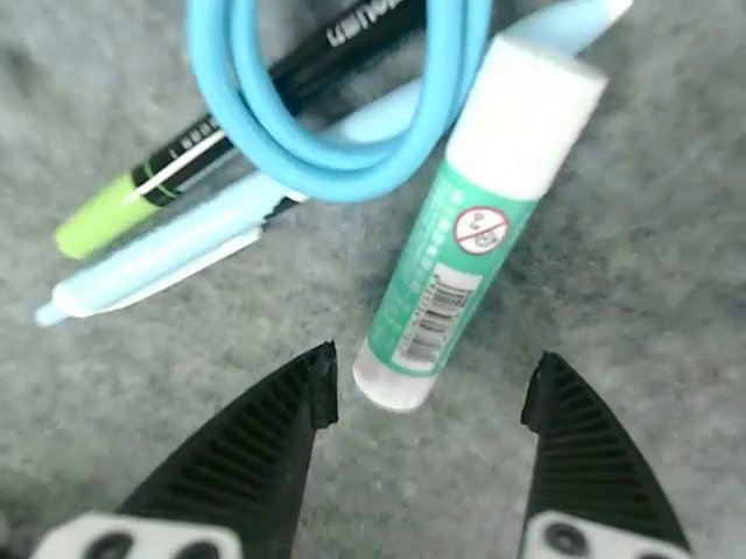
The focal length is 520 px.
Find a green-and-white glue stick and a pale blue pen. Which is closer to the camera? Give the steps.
Green-and-white glue stick: at (532, 101), depth ≈ 8.1 cm
Pale blue pen: at (226, 221), depth ≈ 11.5 cm
Comparison: 8.1 < 11.5
Closer to the camera: green-and-white glue stick
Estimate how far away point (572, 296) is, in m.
0.13
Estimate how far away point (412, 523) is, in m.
0.17
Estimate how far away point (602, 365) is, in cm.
13.7
